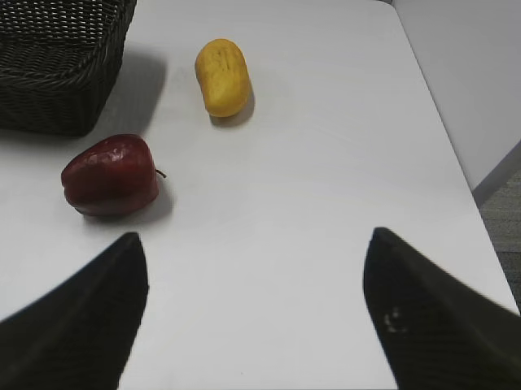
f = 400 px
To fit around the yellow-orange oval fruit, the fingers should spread 2.3 inches.
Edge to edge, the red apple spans 3.2 inches.
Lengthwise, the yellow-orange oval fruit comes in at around 4.0 inches.
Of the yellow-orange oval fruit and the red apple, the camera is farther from the yellow-orange oval fruit.
